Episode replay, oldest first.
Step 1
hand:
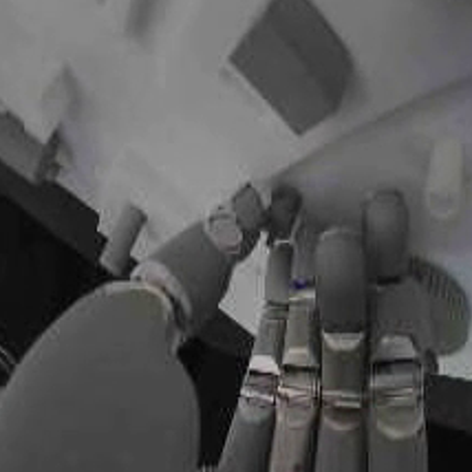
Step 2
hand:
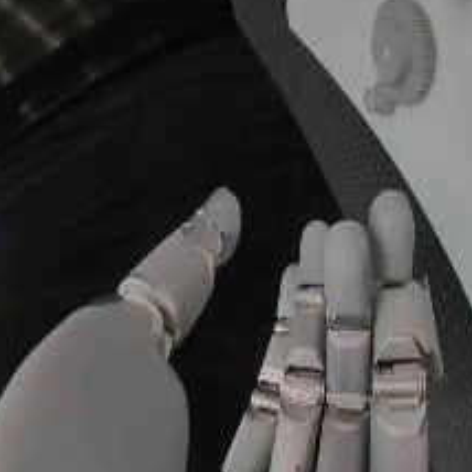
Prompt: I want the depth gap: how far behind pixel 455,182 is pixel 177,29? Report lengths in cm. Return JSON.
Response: {"estimate_cm": 120.4}

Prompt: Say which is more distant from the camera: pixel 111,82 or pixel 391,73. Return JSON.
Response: {"estimate": "pixel 111,82"}

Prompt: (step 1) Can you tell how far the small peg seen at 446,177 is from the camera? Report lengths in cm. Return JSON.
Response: {"estimate_cm": 6.8}

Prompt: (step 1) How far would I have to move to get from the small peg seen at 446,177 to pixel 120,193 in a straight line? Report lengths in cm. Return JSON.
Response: {"estimate_cm": 16.7}

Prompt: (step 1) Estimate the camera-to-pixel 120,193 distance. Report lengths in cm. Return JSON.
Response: {"estimate_cm": 17.8}

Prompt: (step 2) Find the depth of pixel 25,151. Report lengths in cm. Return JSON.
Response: {"estimate_cm": 138.3}

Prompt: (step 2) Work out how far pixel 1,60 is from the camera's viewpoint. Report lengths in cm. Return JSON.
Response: {"estimate_cm": 108.4}

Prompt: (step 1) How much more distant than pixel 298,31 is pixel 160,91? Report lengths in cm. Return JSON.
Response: {"estimate_cm": 5.5}

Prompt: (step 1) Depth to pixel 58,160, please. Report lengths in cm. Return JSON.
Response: {"estimate_cm": 21.4}

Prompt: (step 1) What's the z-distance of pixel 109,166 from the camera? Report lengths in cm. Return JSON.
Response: {"estimate_cm": 18.4}

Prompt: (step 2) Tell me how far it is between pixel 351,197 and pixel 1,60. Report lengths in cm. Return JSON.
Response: {"estimate_cm": 155.7}

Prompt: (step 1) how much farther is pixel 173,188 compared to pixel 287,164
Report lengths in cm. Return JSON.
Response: {"estimate_cm": 6.1}

